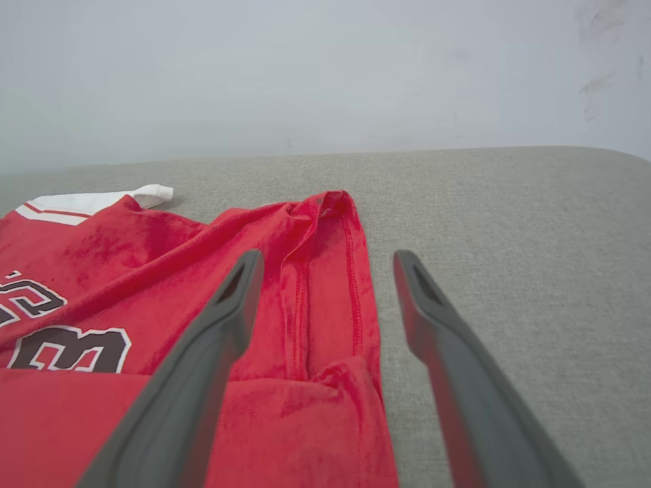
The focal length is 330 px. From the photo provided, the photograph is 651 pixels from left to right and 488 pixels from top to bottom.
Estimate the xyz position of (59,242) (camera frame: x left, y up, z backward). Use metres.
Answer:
(0.206, 0.001, -0.253)

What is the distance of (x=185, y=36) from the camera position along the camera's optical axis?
482mm

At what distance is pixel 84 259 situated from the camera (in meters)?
0.249

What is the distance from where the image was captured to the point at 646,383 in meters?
0.175

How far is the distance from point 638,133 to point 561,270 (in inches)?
18.76

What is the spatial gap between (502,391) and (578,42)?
0.581m

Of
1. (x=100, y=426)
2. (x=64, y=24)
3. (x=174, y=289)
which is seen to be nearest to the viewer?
(x=100, y=426)

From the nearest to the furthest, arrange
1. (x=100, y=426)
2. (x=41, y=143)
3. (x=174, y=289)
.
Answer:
(x=100, y=426), (x=174, y=289), (x=41, y=143)

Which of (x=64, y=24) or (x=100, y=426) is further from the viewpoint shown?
(x=64, y=24)

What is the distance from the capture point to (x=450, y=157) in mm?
384

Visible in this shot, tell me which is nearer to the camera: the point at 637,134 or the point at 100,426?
the point at 100,426

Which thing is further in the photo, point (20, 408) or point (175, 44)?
point (175, 44)

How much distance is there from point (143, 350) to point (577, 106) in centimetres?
64.1

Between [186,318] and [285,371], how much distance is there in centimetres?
7.6

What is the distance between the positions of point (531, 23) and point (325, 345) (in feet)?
1.674

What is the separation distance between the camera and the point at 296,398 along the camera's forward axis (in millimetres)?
169

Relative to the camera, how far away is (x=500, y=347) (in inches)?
7.70

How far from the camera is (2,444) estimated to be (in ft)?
0.561

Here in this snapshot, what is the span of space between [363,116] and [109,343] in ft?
1.540

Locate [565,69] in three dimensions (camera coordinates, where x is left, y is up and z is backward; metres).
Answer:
(-0.346, 0.252, -0.466)

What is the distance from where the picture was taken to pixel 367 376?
0.584 ft

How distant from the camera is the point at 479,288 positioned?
22.7 centimetres

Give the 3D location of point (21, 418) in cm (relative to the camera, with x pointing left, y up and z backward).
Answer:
(17.1, -9.8, -17.9)
